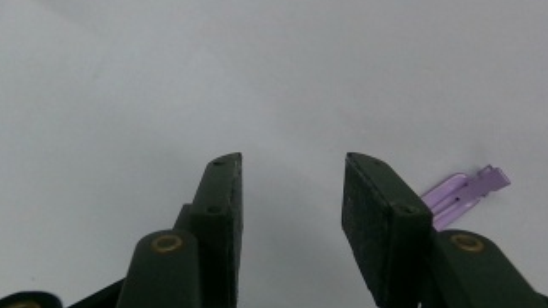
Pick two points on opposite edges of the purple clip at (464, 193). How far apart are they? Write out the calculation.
Actual span ≈ 1.4 cm
Edges: (453, 176), (473, 206)
Span in pixels = √((473 − 453)² + (206 − 176)²) = 36 px
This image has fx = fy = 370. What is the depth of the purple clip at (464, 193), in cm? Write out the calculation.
Depth = focal length × actual span ÷ span in pixels = 370 × 1.4 ÷ 36 = 14.4 cm
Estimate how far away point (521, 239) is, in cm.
14.9
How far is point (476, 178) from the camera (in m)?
0.150
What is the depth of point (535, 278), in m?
0.149
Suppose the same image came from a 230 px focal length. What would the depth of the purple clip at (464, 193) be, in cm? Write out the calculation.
Depth = focal length × actual span ÷ span in pixels = 230 × 1.4 ÷ 36 = 8.9 cm
